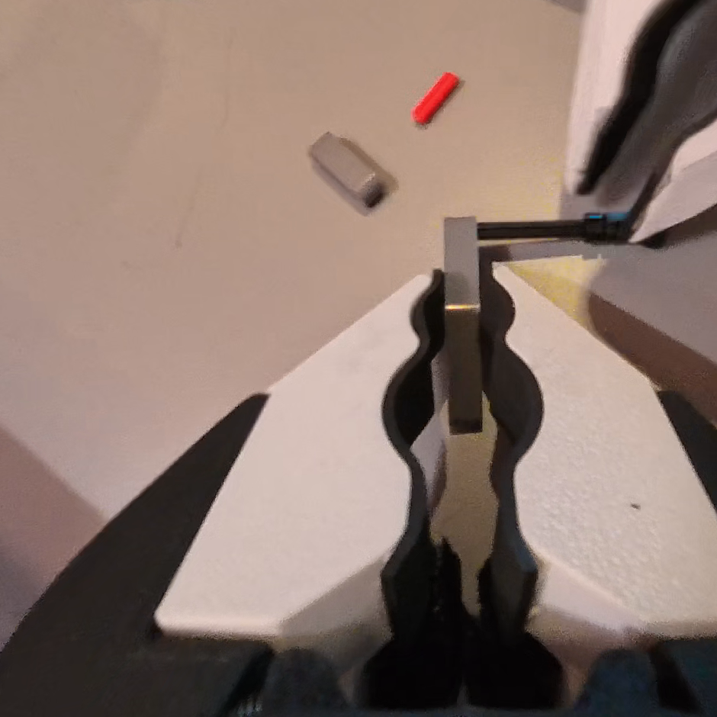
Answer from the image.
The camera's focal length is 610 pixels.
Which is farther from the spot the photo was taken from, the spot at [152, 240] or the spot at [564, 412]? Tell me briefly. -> the spot at [152, 240]
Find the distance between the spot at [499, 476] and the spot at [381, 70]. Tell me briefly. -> 117 mm or so.
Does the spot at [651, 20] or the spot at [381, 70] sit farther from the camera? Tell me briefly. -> The spot at [381, 70] sits farther back.
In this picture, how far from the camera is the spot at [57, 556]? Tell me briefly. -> Roughly 169 mm from the viewpoint.
